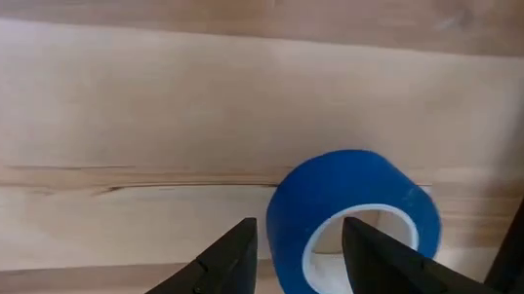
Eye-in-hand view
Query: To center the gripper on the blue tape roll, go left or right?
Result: Right
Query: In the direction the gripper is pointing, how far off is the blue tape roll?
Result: 0.6 centimeters
